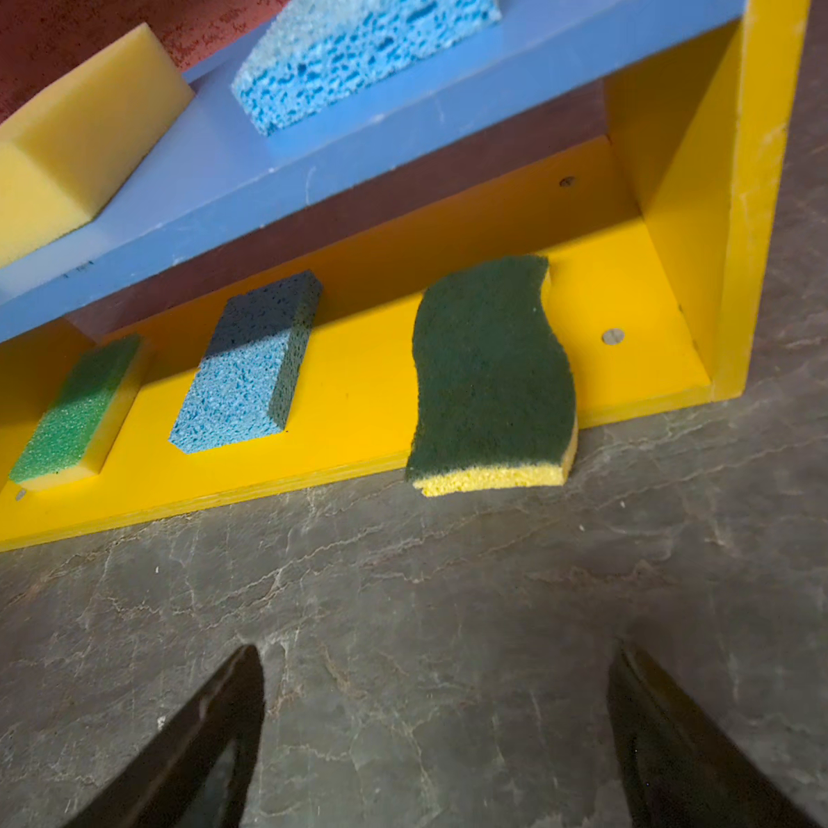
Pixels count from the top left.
(1) When swapping the scourer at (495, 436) and the blue sponge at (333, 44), which object travels toward the left of the frame: the scourer or the blue sponge?
1) the scourer 2) the blue sponge
Solution: 1
(2) In the picture, if the scourer slid a little to the right, would the sideways gap between the scourer and the blue sponge widen?
1) yes 2) no
Solution: 1
(3) Would the blue sponge have a smaller row number than the scourer in an image array where row 0 is the top?
1) yes 2) no
Solution: 1
